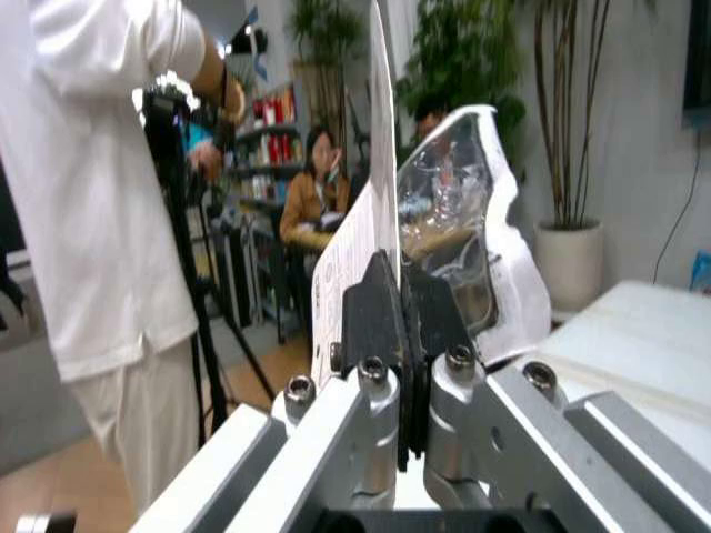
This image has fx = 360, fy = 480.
Operator: What depth would a depth sensor at the camera report for pixel (641, 48) (m)? Tell me briefly.
Robot: 1.99 m or so.
Operator: Depth estimate for pixel (620, 228), please. Use m. Tell me briefly.
Robot: Somewhere near 2.28 m.
Operator: closer one? pixel (142, 173) / pixel (617, 212)
Answer in a sentence.
Robot: I'd say pixel (142, 173).
Operator: Say the depth of pixel (269, 141). Use m. Answer in a sentence.
Robot: I'd estimate 2.86 m.
Operator: How far is pixel (641, 48) away from pixel (620, 228) (m)? Answer in a sentence.
Robot: They're about 0.79 m apart.
Operator: Range to pixel (628, 205) (m)? Tell me briefly.
Robot: About 2.21 m.
Operator: Please verify whether the lens is less than 5 m from pixel (310, 190).
Robot: Yep
